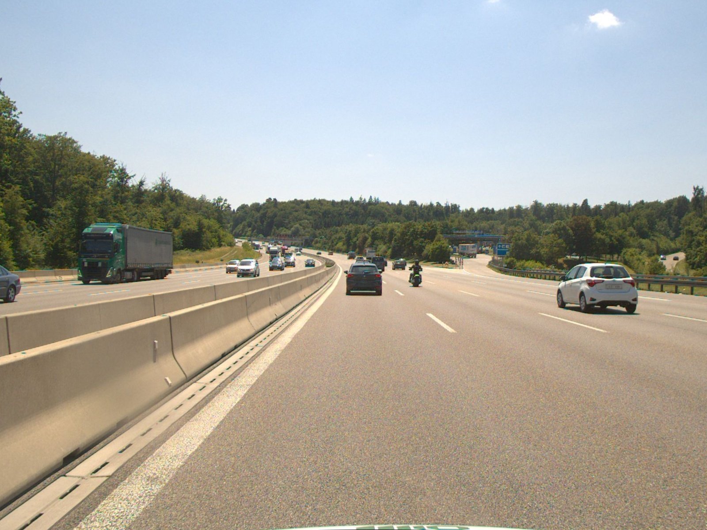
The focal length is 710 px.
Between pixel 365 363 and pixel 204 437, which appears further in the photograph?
pixel 365 363

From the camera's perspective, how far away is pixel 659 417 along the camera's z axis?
23.9 feet

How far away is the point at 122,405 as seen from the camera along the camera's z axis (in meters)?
6.81

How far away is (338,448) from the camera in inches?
237

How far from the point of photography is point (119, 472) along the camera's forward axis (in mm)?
5523

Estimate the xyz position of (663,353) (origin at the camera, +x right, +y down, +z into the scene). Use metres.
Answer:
(5.55, 1.51, 12.60)

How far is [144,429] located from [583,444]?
159 inches

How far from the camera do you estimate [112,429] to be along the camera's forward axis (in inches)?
248

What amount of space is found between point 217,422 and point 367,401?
1.85 metres

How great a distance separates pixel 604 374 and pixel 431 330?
7.12m

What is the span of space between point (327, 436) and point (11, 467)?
2.68 metres

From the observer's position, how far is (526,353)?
41.6 ft

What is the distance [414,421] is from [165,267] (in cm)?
5804

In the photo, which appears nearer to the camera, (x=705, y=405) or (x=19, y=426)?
(x=19, y=426)

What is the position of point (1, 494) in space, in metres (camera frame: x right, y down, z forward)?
(-2.13, 1.33, 4.40)

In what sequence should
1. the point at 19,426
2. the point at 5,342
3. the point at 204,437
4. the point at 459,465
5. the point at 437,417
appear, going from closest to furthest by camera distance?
the point at 19,426
the point at 459,465
the point at 204,437
the point at 437,417
the point at 5,342

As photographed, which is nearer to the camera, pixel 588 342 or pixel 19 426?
pixel 19 426

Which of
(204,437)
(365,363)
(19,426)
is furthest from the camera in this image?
(365,363)

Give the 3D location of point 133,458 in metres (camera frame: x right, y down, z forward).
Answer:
(-1.79, 1.50, 5.86)

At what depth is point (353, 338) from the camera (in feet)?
49.4

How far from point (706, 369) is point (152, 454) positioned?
8.44m

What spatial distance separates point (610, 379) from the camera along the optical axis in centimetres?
978

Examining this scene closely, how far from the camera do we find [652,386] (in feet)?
29.9
